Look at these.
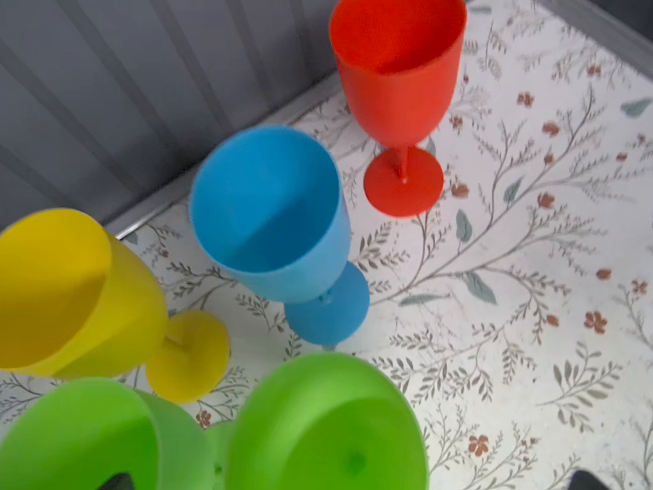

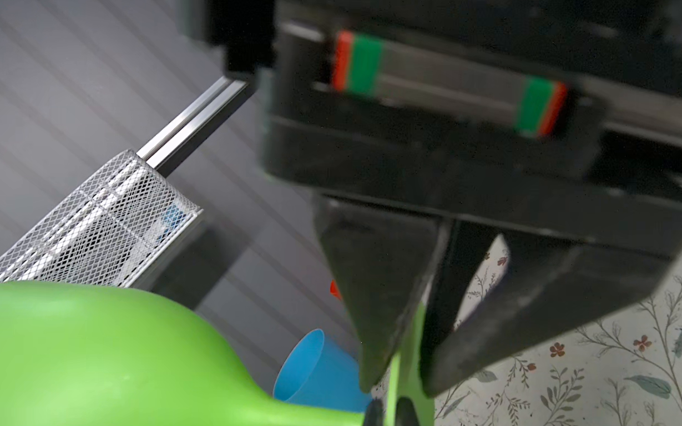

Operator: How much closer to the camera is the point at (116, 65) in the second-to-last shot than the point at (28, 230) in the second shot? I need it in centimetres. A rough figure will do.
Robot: 17
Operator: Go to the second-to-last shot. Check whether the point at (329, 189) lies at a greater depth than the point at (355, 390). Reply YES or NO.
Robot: YES
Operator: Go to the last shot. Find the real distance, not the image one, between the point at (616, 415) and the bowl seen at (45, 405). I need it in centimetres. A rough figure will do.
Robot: 36
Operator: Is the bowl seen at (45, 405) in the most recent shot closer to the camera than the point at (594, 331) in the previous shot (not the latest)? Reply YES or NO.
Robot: YES
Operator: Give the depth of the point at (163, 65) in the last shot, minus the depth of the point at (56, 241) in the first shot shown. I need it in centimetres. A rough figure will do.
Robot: 34
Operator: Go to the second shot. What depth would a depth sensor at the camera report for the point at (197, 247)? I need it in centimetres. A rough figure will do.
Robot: 60
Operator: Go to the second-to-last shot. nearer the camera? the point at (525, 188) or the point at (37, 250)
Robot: point at (37, 250)
